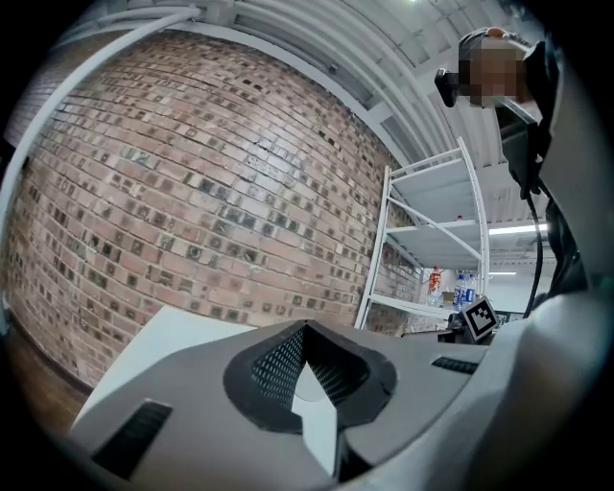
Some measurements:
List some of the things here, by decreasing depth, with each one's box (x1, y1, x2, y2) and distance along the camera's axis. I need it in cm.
red bottle: [428, 267, 441, 295]; 60.0 cm
clear plastic water bottle: [427, 266, 441, 307]; 57.6 cm

